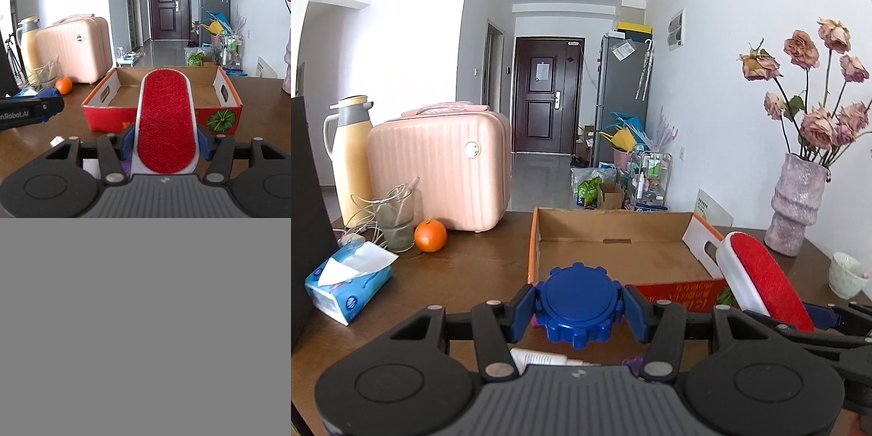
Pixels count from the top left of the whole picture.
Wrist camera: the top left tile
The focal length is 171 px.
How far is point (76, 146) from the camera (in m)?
0.076
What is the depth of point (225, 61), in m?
1.967
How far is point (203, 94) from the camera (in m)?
0.492
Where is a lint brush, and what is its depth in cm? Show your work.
Location: (165, 121)
Edge pixels: (135, 122), (196, 120)
Size in the image = √((196 − 135)² + (122 − 120)²) = 61 px
Actual size ≈ 4.9 cm
Depth = focal length × actual size ÷ size in the image = 171 × 4.9 ÷ 61 = 13.7 cm
